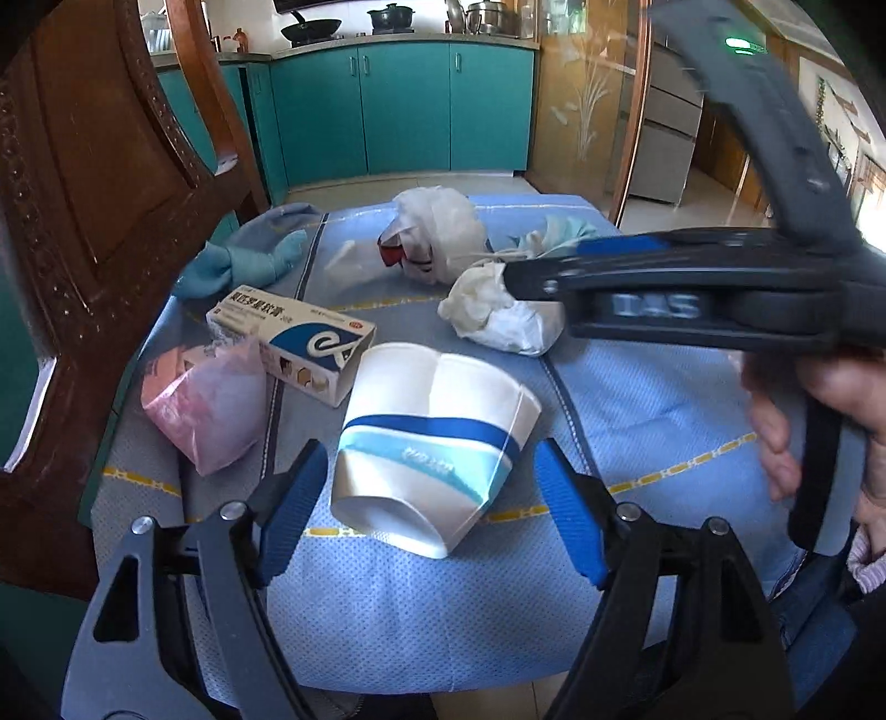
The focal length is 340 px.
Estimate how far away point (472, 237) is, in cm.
21.8
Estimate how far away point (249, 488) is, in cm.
14.8
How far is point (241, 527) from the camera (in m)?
0.07
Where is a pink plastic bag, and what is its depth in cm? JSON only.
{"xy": [204, 396], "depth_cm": 12.1}
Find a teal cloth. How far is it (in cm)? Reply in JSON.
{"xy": [220, 268], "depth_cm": 23.0}
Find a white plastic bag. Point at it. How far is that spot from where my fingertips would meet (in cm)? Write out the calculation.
Where the fingertips would meet: pixel (430, 444), depth ≈ 13.1 cm
White plastic bag: pixel (481, 310), depth ≈ 18.7 cm
Forward = object depth − fingertip depth = 18.7 − 13.1 = 5.6 cm
Right of the fingertips ≈ 2.8 cm
Down from the fingertips ≈ -6.0 cm
Straight-line distance = √(forward² + right² + down²) = √(5.6² + 2.8² + (-6.0)²) = 8.7 cm
